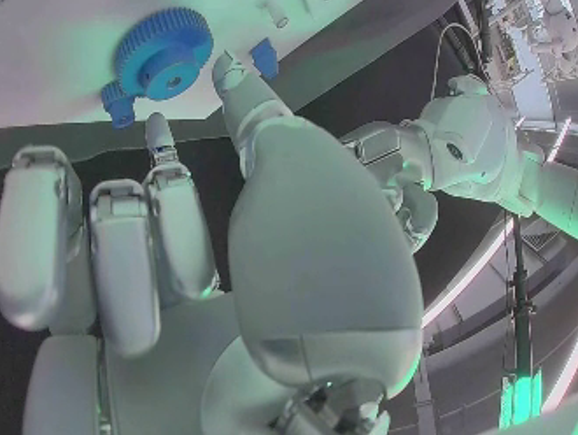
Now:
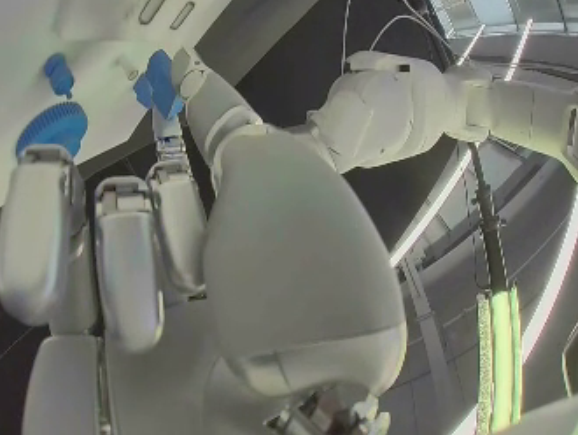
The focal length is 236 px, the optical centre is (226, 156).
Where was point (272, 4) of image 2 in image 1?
[372, 31]
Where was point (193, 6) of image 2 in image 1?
out of view
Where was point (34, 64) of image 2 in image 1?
out of view
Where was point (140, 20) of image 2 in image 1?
out of view
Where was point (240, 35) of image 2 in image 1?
[337, 52]
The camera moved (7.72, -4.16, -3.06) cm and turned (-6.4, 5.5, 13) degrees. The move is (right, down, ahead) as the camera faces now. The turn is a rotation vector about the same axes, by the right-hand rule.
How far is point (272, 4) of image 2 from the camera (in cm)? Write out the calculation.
Match in image 1: (372, 31)
Lens distortion: too large to triangulate
Depth ~ 31.9 cm
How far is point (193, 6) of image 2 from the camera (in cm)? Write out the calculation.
Match in image 1: out of view, so can't triangulate
Depth ~ 16.8 cm
